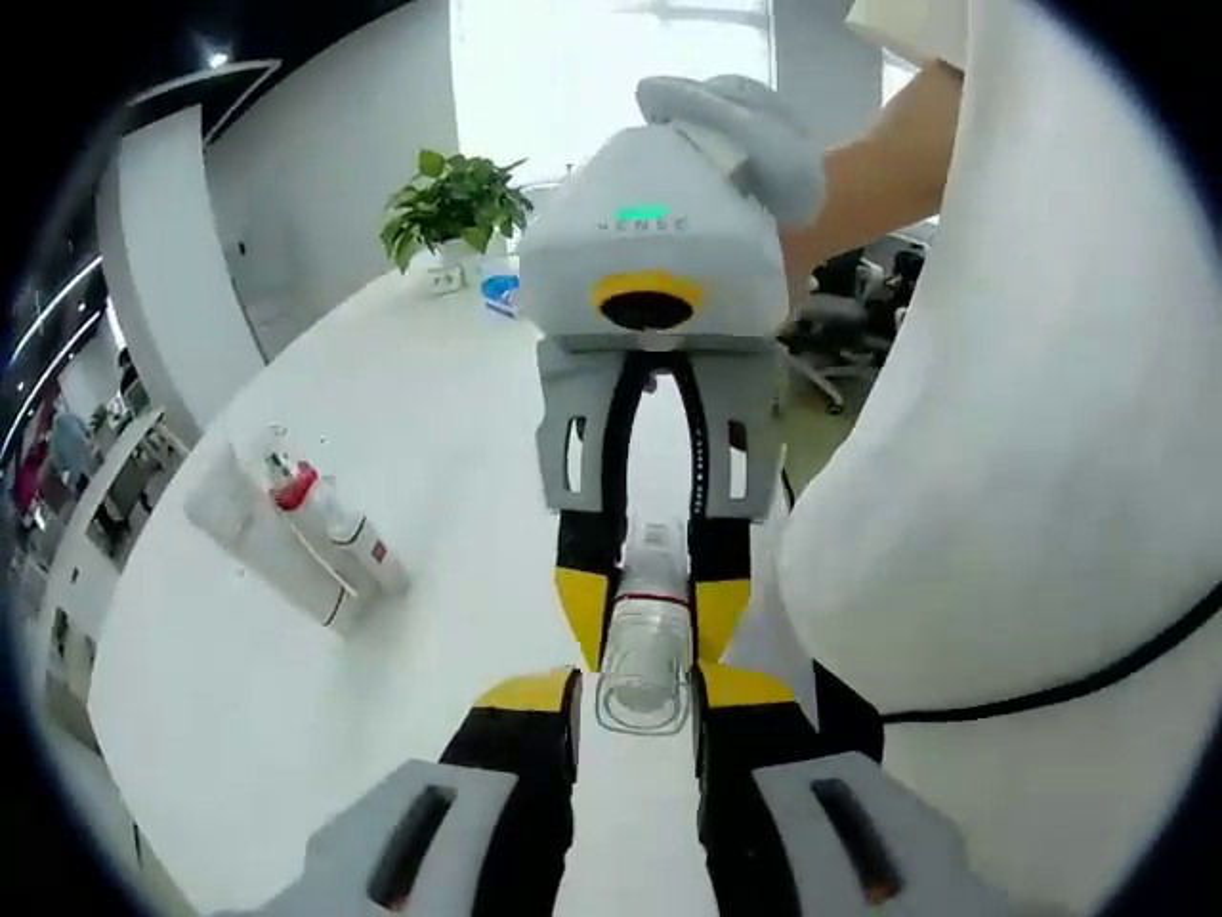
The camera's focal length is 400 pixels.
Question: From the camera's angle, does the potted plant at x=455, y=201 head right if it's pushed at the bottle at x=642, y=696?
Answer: yes

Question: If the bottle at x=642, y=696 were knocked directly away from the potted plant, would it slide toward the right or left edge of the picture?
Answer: right

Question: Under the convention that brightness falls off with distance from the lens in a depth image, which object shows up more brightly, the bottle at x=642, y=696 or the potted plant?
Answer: the bottle

